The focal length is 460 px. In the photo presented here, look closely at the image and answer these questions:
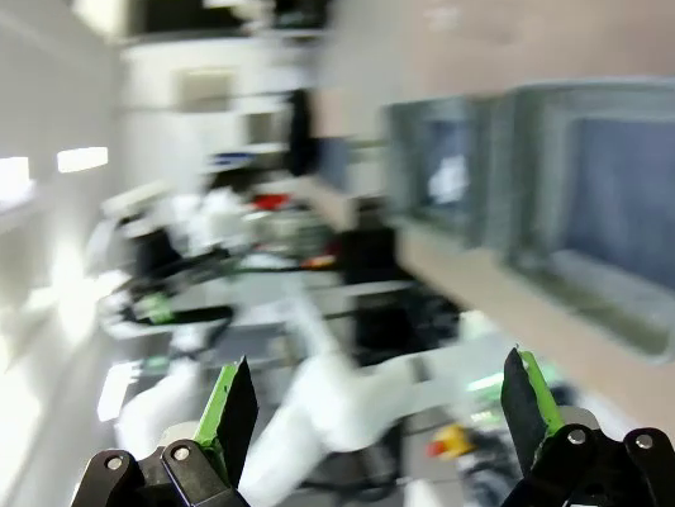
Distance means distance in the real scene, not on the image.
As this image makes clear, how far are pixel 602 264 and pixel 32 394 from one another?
3042 millimetres

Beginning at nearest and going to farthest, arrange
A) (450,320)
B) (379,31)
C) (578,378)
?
1. (578,378)
2. (450,320)
3. (379,31)

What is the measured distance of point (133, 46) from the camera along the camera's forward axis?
5196mm

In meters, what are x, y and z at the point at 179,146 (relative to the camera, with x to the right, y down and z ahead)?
(-2.050, -1.379, 5.680)

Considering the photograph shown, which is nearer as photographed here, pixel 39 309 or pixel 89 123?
pixel 39 309

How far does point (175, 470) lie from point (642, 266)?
1.498 feet

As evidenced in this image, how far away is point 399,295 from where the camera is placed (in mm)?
3042

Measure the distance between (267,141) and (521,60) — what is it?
226.64 inches

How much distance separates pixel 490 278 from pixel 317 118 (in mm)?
1676

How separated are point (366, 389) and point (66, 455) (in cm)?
297.8

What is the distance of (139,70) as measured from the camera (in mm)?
5293

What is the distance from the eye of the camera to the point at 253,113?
5.897 m

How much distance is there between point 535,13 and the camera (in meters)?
0.507

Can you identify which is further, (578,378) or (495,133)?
(495,133)

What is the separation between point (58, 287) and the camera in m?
3.101

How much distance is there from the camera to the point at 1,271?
220.5 centimetres

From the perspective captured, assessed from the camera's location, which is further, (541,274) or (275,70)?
(275,70)

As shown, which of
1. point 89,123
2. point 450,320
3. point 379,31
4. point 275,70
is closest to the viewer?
point 450,320

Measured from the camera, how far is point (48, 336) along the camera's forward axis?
279.0 cm

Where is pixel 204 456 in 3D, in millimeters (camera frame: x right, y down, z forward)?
(-31, 47, 97)

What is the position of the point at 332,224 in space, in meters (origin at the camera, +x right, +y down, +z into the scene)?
(-0.023, -0.129, 2.106)

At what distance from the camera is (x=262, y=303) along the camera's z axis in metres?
2.821

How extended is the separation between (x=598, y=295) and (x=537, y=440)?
416 millimetres
